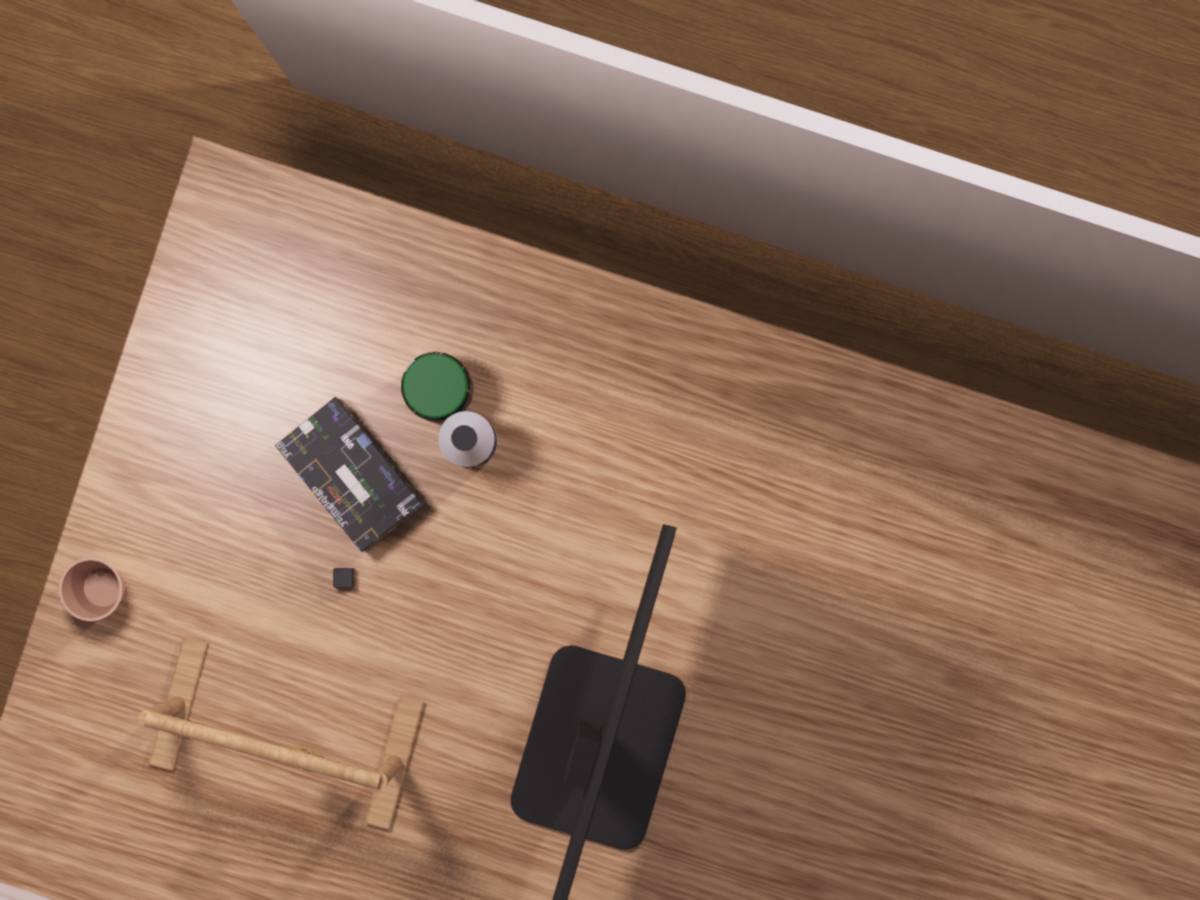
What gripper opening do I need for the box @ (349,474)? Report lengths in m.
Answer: 0.10 m
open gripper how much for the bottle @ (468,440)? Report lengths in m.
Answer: 0.07 m
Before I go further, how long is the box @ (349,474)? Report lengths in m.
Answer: 0.16 m
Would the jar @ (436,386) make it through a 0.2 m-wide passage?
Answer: yep
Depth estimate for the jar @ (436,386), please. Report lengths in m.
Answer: 3.35 m
